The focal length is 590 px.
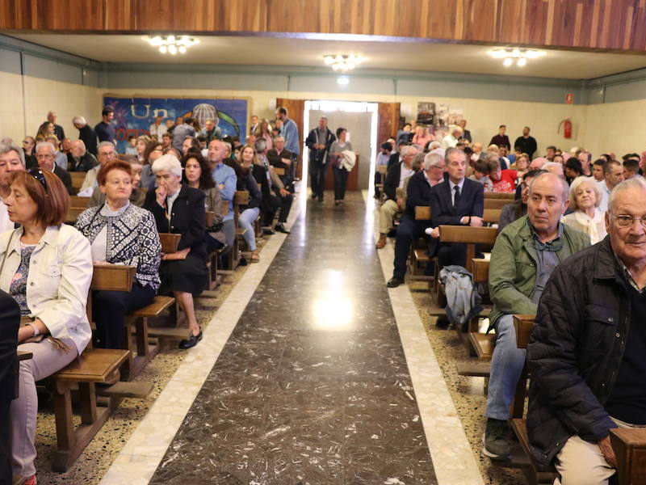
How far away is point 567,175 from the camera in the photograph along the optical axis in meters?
6.56

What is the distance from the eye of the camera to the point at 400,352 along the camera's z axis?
394 cm

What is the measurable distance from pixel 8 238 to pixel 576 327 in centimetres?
236

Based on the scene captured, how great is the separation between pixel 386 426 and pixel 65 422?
1.48m

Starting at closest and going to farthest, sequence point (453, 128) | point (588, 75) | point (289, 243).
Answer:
point (289, 243) → point (453, 128) → point (588, 75)

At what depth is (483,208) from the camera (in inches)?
207

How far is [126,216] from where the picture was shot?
3.37 meters

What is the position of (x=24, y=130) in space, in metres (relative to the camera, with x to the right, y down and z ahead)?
(-6.21, -2.33, 12.47)

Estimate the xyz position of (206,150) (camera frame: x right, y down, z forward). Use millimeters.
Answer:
(-1387, -1090, 7077)

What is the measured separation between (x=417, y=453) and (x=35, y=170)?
6.97 ft

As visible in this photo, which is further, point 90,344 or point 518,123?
point 518,123

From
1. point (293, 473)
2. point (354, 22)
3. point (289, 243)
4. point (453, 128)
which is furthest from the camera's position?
point (453, 128)

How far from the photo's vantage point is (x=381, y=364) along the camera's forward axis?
3735mm

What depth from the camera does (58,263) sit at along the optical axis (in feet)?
8.50

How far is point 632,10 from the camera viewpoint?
5851 mm

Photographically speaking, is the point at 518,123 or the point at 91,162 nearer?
the point at 91,162

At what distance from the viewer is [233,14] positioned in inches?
232

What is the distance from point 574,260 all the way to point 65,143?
8565mm

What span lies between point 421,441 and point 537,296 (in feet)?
2.92

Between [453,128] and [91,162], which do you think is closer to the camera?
[91,162]

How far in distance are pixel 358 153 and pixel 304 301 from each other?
1047 cm

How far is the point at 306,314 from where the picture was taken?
4.67 m

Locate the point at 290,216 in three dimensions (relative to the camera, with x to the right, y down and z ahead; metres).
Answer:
(-0.53, -0.43, 9.68)
